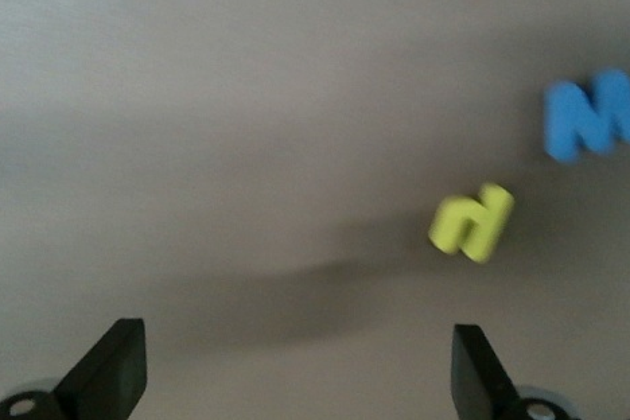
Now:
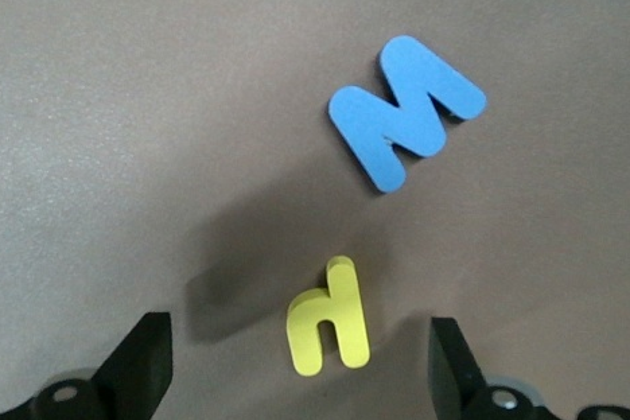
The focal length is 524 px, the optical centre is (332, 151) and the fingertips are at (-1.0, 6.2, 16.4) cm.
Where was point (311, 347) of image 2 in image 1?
[452, 233]
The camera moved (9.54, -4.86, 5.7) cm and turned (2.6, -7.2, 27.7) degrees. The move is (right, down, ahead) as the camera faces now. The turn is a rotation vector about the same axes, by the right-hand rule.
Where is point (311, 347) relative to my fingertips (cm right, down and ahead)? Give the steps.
In image 1: (452, 233)
Lens distortion: small
Without the rotation = (452, 233) rotated by (-2.6, 7.2, -27.7) degrees = (554, 176)
Disparity in x = 554 - 311 = 243 px
Pixels from centre = 554 - 332 = 222 px
Depth = (focal length * move right - pixels from centre * move ahead) / disparity = (524 * 9.54 - 222 * 5.7) / 243 = (4998.96 - 1265.4) / 243 = 3733.56 / 243 = 15.4 cm
Right of the camera = (x - centre x) * depth / focal length = (311 - 332) * 15.4 / 524 = -0.6 cm
Down from the camera = (y - centre y) * depth / focal length = (347 - 151) * 15.4 / 524 = 5.8 cm
Offset = (right, down, depth) - fingertips = (-0.6, 5.8, 15.4) - (-1.0, 6.2, 16.4) = (0.4, -0.4, -1.0) cm
Is that point where the fingertips would close? yes
